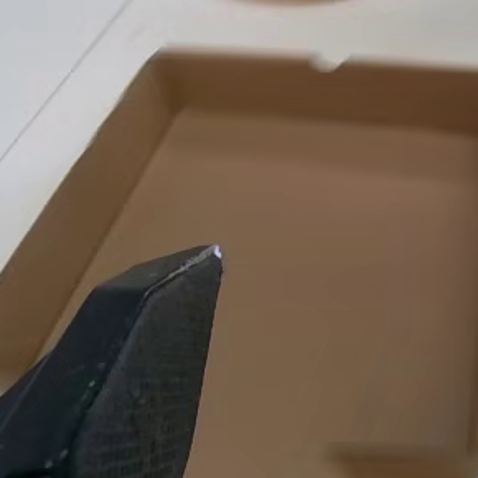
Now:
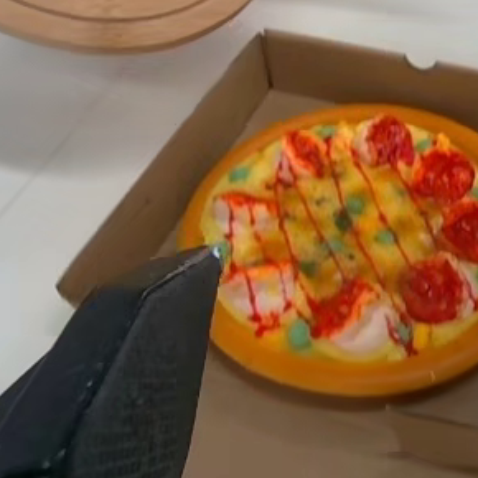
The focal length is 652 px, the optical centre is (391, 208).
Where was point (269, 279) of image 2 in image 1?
hidden
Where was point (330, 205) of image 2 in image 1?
moved
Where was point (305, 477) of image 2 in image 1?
out of view
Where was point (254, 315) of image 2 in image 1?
hidden
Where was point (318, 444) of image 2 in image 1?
out of view
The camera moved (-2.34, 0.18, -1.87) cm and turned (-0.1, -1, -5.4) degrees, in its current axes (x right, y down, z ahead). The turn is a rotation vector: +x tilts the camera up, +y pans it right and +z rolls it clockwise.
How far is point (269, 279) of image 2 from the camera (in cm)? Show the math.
Match in image 1: hidden, so can't triangulate
Depth by eye: about 27.1 cm
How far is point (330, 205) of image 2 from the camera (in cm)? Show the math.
Match in image 1: it moved, so can't triangulate
Depth by eye: about 29.9 cm
